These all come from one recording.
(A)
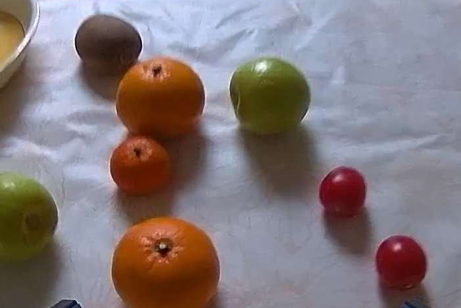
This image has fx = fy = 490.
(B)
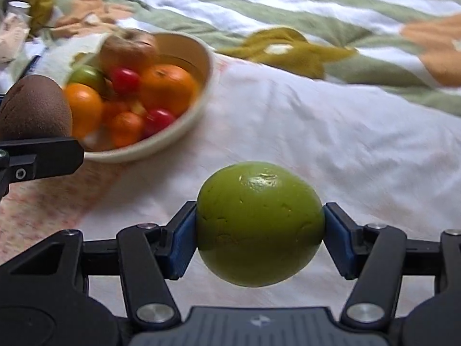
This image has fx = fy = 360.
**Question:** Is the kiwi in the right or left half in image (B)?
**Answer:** Left

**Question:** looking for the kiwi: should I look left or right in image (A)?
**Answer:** Left

